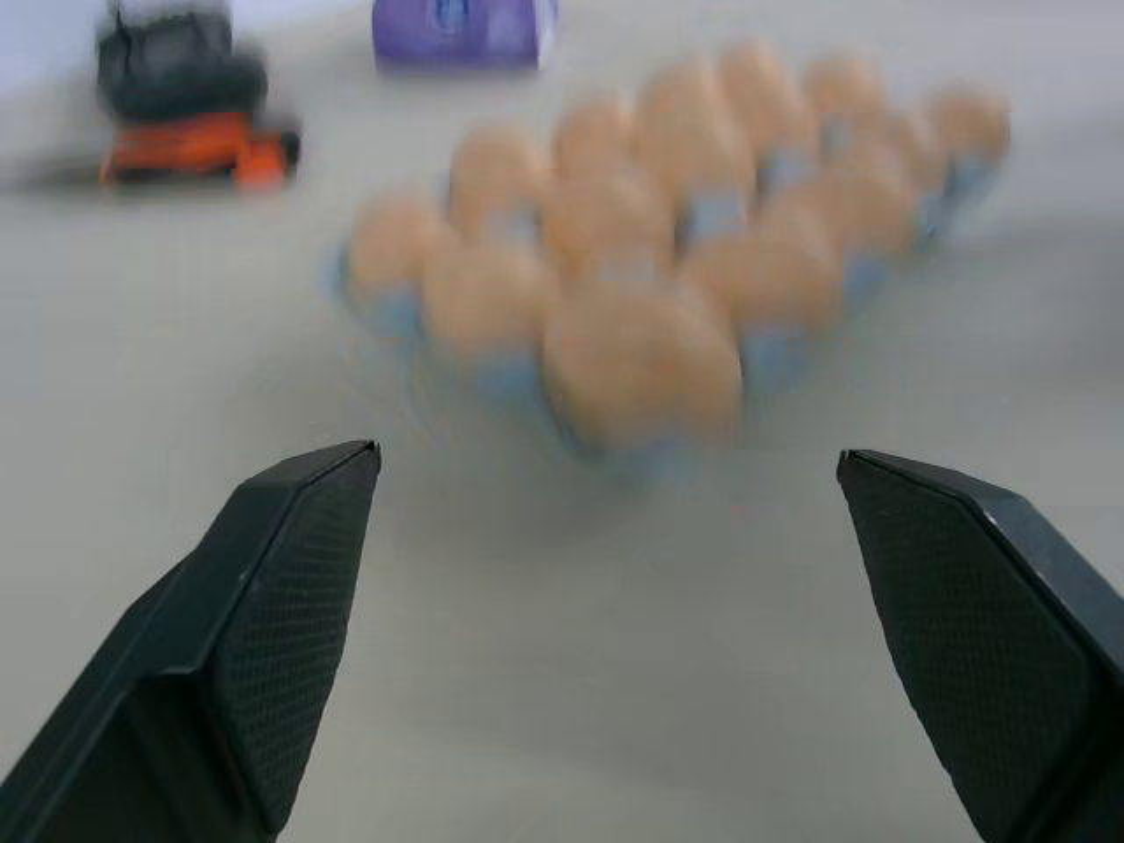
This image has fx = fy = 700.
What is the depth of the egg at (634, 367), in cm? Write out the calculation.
Actual size ≈ 4.9 cm
Endpoints: (543, 372), (737, 362)
Size in pixels = √((737 − 543)² + (372 − 362)²) = 194 px
Distance = focal length × actual size ÷ size in pixels = 700 × 4.9 ÷ 194 = 17.7 cm
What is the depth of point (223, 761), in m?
0.06
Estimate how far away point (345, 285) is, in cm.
21.1
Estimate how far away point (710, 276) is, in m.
0.19
